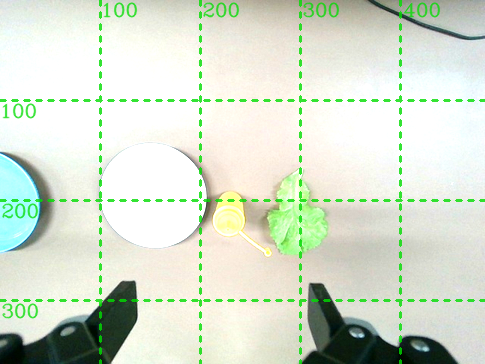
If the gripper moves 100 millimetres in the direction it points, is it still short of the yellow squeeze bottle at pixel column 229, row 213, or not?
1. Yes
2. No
1. Yes
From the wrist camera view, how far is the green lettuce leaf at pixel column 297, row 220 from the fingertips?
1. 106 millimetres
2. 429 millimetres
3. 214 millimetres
2. 429 millimetres
